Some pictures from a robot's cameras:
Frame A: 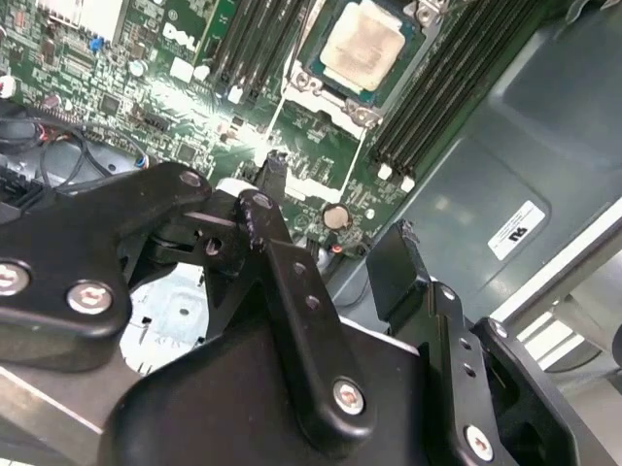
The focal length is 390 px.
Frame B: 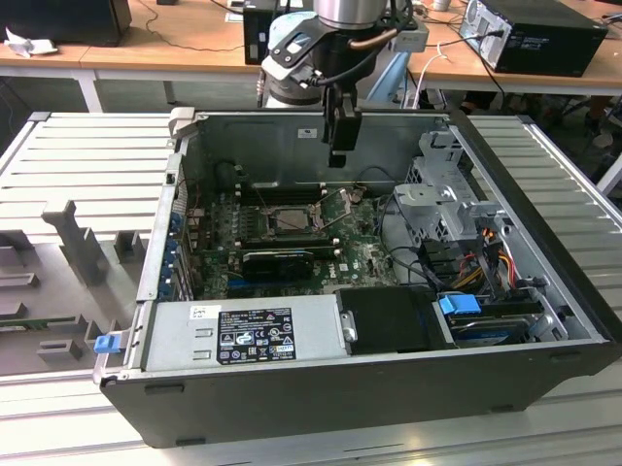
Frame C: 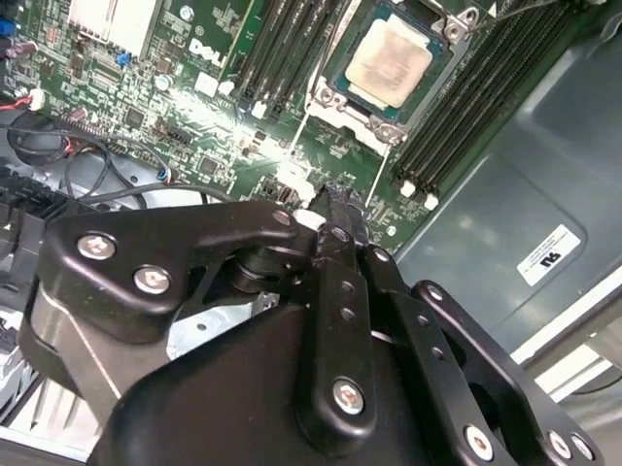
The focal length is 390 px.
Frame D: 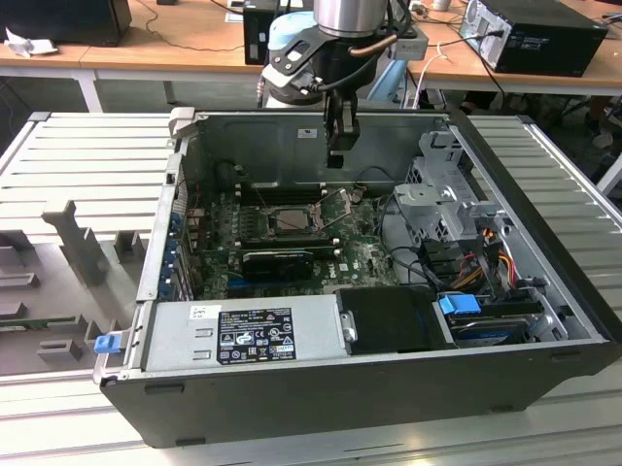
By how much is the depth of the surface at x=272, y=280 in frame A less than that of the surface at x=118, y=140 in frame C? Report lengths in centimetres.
19.0 cm
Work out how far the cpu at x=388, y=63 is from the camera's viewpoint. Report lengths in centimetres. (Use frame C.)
around 23.4 cm
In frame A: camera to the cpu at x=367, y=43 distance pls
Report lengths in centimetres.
around 23.6 cm
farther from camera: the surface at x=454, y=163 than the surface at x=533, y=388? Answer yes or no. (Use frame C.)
yes
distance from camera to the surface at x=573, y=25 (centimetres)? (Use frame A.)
around 21.9 cm
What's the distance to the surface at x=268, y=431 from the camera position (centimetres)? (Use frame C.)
around 5.8 cm
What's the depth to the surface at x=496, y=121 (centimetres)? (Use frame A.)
around 24.2 cm
